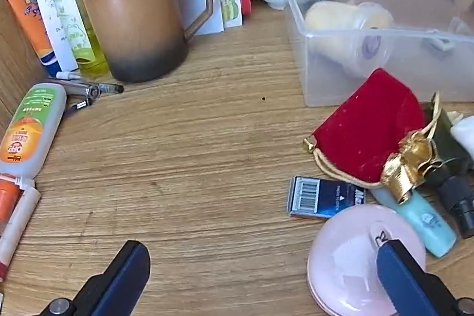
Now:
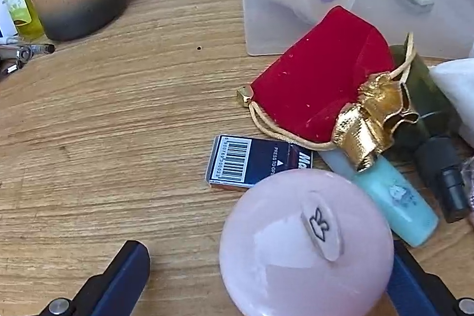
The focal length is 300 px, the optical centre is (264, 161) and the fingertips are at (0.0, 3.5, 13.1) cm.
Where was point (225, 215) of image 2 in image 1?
[306, 238]
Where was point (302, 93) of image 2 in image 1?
[355, 143]
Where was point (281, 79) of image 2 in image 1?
[338, 131]
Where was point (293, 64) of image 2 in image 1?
[347, 118]
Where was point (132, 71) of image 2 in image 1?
[206, 117]
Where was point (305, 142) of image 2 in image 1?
[360, 182]
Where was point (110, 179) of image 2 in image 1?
[204, 211]
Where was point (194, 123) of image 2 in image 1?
[271, 166]
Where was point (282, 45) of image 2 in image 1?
[335, 97]
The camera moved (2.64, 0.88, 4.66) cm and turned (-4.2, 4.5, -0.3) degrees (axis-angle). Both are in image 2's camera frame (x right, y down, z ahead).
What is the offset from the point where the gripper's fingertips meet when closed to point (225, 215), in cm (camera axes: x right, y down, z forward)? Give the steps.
Same point in image 1: (306, 238)
Lens distortion: small
Without the rotation = (306, 238) rotated by (4.2, -4.5, 0.3) degrees = (281, 215)
Parallax in x = 281 - 225 = 56 px
Pixels from centre = 281 - 264 = 17 px
Depth = (focal length * move right - pixels from centre * move ahead) / parallax = (300 * 2.64 - 17 * 4.66) / 56 = (792 - 79.22) / 56 = 712.78 / 56 = 12.7 cm
Right of the camera = (x - centre x) * depth / focal length = (225 - 264) * 12.7 / 300 = -1.7 cm
Down from the camera = (y - centre y) * depth / focal length = (215 - 161) * 12.7 / 300 = 2.3 cm
From the fingertips = (right, down, depth) - fingertips = (-1.7, 2.3, 12.7) - (0.0, 3.5, 13.1) = (-1.7, -1.2, -0.4) cm
Between the fingers? maybe
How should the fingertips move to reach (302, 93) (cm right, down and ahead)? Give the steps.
Same point in image 1: (355, 143)
Lens distortion: small
Without the rotation = (355, 143) rotated by (4.2, -4.5, 0.3) degrees = (330, 122)
Parallax in y = 122 - 93 = 29 px
Pixels from centre = 122 - 161 = -39 px
Depth = (focal length * move down - pixels from centre * move ahead) / parallax = (300 * 0.88 - (-39) * 4.66) / 29 = (264 - (-181.74)) / 29 = 445.74 / 29 = 15.4 cm
Right of the camera = (x - centre x) * depth / focal length = (302 - 264) * 15.4 / 300 = 2.0 cm
Down from the camera = (y - centre y) * depth / focal length = (93 - 161) * 15.4 / 300 = -3.5 cm
From the fingertips = (right, down, depth) - fingertips = (2.0, -3.5, 15.4) - (0.0, 3.5, 13.1) = (2.0, -7.0, 2.3) cm
Between the fingers? no
